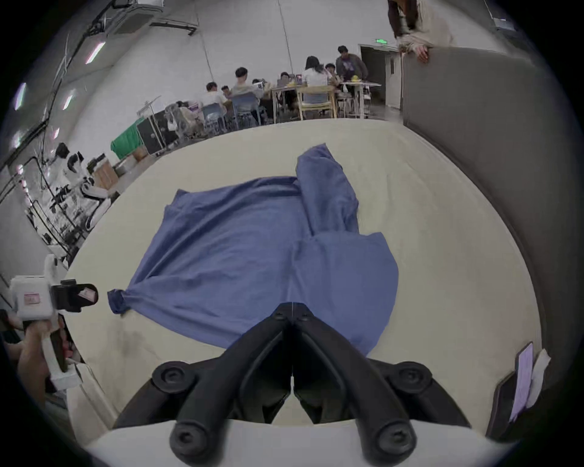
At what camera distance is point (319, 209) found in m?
0.323

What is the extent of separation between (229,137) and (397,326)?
123.6 centimetres

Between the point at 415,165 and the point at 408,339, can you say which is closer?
the point at 408,339

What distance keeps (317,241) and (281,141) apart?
62.0cm

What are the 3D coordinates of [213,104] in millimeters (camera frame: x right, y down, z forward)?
(-1469, -2419, 2428)

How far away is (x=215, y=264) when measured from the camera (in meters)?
0.296

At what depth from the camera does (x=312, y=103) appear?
6.841 ft

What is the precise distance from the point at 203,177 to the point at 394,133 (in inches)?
35.18

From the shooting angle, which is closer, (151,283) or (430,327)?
(430,327)

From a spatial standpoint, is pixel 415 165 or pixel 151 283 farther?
pixel 415 165

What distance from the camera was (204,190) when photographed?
1.690ft

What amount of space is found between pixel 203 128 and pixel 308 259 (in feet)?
14.179

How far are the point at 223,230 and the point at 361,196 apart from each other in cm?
32.0

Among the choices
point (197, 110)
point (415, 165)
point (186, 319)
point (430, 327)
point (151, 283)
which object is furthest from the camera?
point (197, 110)

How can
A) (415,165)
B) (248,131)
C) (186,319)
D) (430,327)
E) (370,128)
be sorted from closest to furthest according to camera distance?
(430,327), (186,319), (415,165), (370,128), (248,131)

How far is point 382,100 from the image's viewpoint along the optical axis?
4585 mm

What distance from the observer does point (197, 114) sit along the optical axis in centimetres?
283.7

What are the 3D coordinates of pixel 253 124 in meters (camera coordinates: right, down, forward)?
(-0.820, -2.353, 3.199)

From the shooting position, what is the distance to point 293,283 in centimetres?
25.3

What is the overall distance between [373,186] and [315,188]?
0.537 ft

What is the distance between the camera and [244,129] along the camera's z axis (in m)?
1.049

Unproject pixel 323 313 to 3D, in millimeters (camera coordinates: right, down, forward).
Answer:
(42, 103, 208)

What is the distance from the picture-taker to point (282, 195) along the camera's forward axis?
1.342ft
